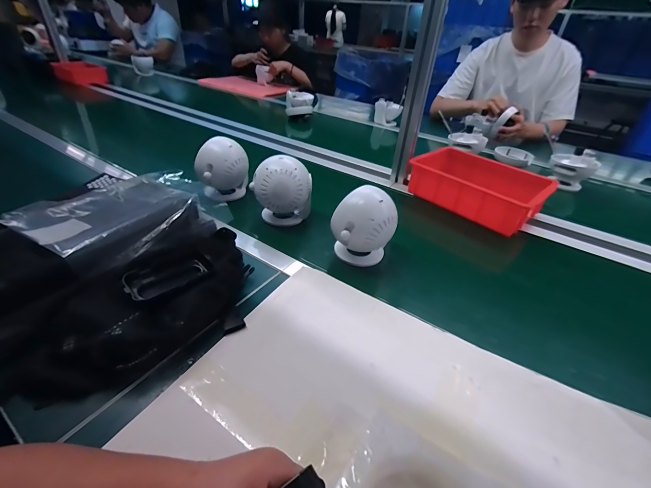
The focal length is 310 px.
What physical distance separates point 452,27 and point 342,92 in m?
0.89

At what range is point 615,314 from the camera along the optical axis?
24.01 inches

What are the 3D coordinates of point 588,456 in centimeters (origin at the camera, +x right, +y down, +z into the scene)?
(27.1, 21.9, 31.8)

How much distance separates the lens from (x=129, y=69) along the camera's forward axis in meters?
2.11

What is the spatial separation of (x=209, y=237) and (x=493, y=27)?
84.39 inches

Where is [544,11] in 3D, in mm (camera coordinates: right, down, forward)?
(758, -802, 1068)

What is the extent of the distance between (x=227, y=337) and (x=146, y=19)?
2.67 meters

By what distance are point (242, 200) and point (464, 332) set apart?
0.55 metres

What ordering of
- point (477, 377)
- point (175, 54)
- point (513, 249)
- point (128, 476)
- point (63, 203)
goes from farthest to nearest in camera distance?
point (175, 54)
point (513, 249)
point (63, 203)
point (477, 377)
point (128, 476)

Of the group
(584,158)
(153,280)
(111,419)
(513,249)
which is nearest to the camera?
(111,419)

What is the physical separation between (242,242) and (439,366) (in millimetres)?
384

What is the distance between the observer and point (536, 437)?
0.33 m

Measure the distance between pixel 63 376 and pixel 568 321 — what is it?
865 mm

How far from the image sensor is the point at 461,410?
35.1 centimetres

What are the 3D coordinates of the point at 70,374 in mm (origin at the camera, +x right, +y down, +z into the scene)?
(-283, 145, 343)

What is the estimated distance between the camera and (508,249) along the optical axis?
721 millimetres

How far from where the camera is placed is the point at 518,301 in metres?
0.71

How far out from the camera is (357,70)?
2.35 m

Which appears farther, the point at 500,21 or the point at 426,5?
the point at 500,21

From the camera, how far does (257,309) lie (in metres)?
0.46

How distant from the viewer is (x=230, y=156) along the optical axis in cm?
65.9

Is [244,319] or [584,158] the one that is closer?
[244,319]

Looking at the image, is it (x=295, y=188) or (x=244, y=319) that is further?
(x=295, y=188)
